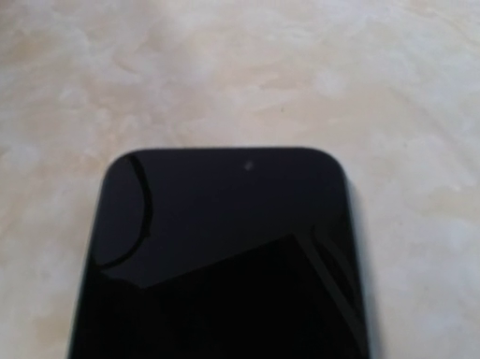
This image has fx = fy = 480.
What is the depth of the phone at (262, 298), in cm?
11.7
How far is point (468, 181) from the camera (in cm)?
14.3
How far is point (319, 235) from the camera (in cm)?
12.1
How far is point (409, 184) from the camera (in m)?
0.144
